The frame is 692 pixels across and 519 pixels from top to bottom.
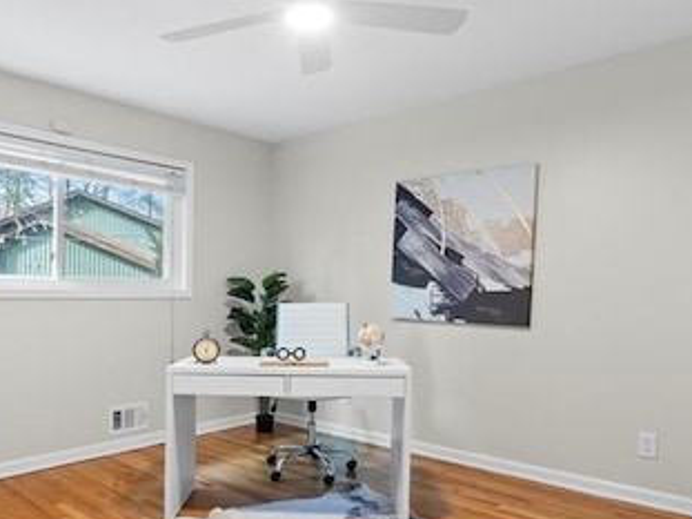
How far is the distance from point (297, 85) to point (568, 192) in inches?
69.5

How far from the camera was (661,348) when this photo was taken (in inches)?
123

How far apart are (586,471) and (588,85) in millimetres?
2180

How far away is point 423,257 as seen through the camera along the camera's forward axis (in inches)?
157

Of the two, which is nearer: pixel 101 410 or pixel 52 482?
pixel 52 482

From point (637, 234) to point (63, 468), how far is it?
11.9 feet

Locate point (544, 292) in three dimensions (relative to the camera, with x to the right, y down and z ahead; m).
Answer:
(1.16, 0.22, 3.52)

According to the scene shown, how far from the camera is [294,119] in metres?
4.41

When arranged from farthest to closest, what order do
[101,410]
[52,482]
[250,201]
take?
[250,201], [101,410], [52,482]

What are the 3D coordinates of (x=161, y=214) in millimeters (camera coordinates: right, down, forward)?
(-1436, -327, 4335)

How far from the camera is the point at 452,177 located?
12.9 feet

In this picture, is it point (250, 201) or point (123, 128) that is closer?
point (123, 128)

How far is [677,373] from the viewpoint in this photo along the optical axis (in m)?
3.07

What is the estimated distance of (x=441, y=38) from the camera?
3135 mm

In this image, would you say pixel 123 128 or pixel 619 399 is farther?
pixel 123 128

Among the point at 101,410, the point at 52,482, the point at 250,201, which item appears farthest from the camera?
the point at 250,201

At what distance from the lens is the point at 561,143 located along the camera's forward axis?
353 centimetres

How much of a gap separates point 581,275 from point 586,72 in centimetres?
114

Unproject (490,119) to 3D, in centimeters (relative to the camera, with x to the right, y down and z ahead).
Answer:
(89, -86, 382)

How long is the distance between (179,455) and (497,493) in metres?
1.78

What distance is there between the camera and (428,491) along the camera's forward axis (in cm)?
319

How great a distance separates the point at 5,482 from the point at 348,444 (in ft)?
7.39

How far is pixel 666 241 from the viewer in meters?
3.16
